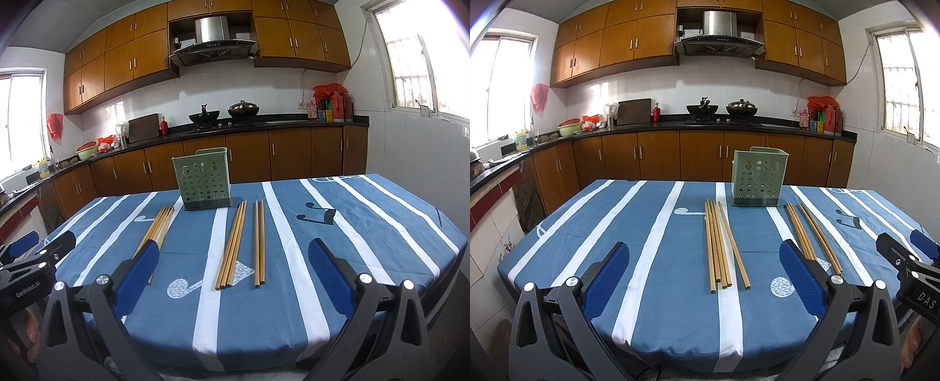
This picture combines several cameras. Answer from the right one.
<question>I'd like to know how much farther the spot at (694, 84) is than the spot at (791, 144) from where the camera is.</question>
<answer>The front-to-back separation from the spot at (791, 144) back to the spot at (694, 84) is 0.28 m.</answer>
<question>depth of the spot at (789, 62)</question>
<answer>From the lens, the spot at (789, 62) is about 1.37 m away.</answer>
<question>Under 3 m from the camera, the spot at (758, 134)?</question>
<answer>yes</answer>
<question>closer one? the spot at (664, 119) / the spot at (807, 268)</question>
<answer>Of the spot at (664, 119) and the spot at (807, 268), the shallower in depth is the spot at (807, 268).</answer>
<question>How much farther from the camera is the spot at (554, 182) than the green perforated utensil holder at (759, 182)?</question>
<answer>Taking the green perforated utensil holder at (759, 182) as the reference, the spot at (554, 182) is farther away by 0.78 m.</answer>
<question>From the spot at (791, 144), how far is the green perforated utensil holder at (759, 182)?</question>
<answer>The estimated distance from the green perforated utensil holder at (759, 182) to the spot at (791, 144) is 1.35 m.</answer>
